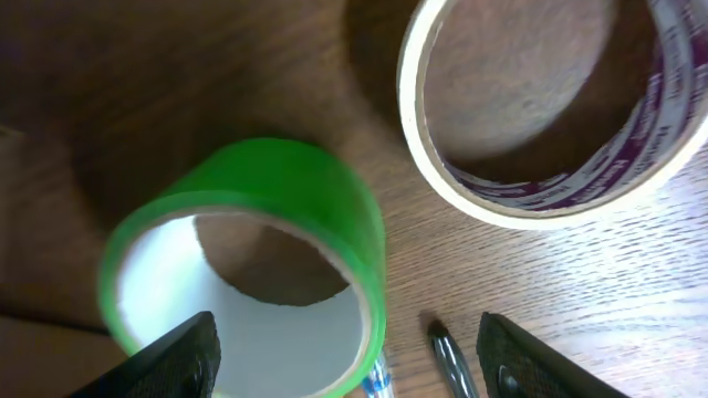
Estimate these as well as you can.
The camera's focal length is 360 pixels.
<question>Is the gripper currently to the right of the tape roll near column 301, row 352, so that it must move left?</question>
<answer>yes</answer>
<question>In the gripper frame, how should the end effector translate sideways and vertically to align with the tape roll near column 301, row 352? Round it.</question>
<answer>Left by 2cm, down by 4cm.</answer>
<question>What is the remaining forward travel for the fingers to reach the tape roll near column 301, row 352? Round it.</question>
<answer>Roughly 3cm.</answer>
